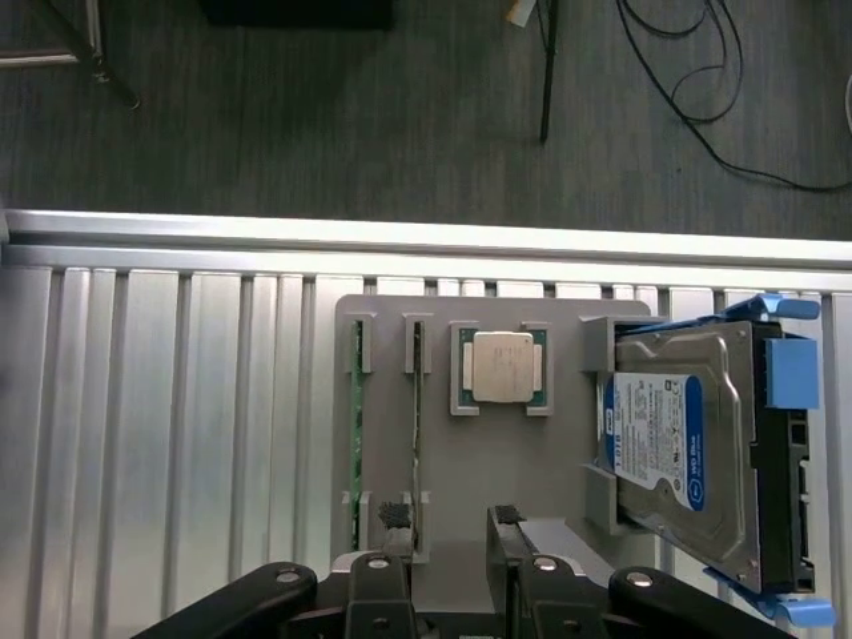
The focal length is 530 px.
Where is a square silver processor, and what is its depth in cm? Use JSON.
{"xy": [501, 372], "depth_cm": 32.4}
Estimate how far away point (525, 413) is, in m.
0.336
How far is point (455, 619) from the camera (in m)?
0.291
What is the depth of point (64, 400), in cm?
32.6
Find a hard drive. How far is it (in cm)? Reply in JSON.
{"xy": [706, 459], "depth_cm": 22.0}
